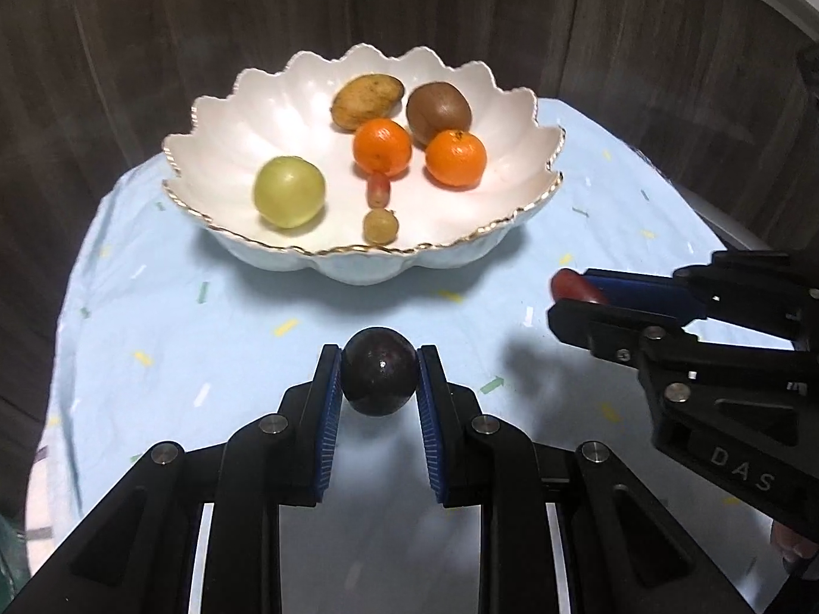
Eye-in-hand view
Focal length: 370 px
Toward the green-yellow round fruit at (288, 184), the dark purple round fruit at (377, 367) must move in the image in this vertical direction: up.
Since the light blue cloth at (182, 343) won't move, the dark purple round fruit at (377, 367) must go to the left in the image to meet it.
Sliding the white bowl at (271, 115) over to the dark purple round fruit at (377, 367) would move it in the image in this vertical direction: down.
the dark purple round fruit at (377, 367) is the destination; in depth from the camera, the green-yellow round fruit at (288, 184) goes closer
